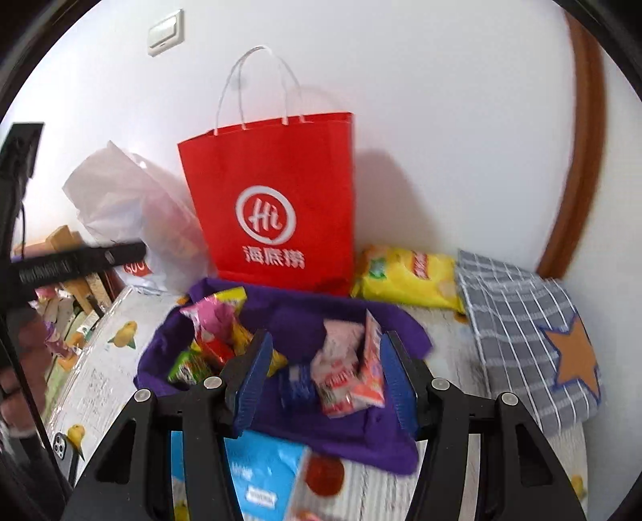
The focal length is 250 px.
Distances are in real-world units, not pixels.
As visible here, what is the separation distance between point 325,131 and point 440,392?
0.780 ft

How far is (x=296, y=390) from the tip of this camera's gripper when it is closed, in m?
0.16

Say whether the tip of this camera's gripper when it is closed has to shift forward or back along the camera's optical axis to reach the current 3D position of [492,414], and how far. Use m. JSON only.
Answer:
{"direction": "back", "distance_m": 0.072}

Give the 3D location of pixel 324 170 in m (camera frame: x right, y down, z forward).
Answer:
(-0.002, -0.109, 0.249)

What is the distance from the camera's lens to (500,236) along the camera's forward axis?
1.329ft

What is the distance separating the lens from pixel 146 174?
303mm

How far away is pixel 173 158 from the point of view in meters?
0.38

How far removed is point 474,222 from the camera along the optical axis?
39.8cm

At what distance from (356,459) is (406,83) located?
489 mm

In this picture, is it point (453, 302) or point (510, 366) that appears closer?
point (510, 366)

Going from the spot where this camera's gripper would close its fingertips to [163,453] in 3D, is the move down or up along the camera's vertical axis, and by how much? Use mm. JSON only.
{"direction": "down", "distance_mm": 17}

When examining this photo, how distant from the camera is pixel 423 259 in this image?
390 mm

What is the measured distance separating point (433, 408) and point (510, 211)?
47.1 centimetres

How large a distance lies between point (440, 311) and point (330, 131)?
0.31 m

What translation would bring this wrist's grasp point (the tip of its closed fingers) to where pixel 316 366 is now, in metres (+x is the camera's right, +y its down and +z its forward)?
(-0.013, 0.079, 0.161)

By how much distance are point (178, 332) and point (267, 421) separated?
0.19 metres

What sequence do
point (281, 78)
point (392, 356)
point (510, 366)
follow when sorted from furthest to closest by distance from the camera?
1. point (281, 78)
2. point (510, 366)
3. point (392, 356)

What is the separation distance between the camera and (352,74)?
0.915 feet

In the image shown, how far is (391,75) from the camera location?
10.66 inches

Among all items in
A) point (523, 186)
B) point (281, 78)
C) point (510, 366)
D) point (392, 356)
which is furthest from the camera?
point (523, 186)

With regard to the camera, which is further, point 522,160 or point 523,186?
point 523,186

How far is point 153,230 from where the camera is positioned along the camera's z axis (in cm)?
31.7

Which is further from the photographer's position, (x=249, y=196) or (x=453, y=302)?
(x=453, y=302)

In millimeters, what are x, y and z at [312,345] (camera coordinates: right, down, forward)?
(-18, 99, 324)

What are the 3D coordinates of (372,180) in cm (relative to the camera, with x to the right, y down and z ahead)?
(7.8, -15.3, 38.4)

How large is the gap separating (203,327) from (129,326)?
0.773 feet

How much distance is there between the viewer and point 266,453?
171 millimetres
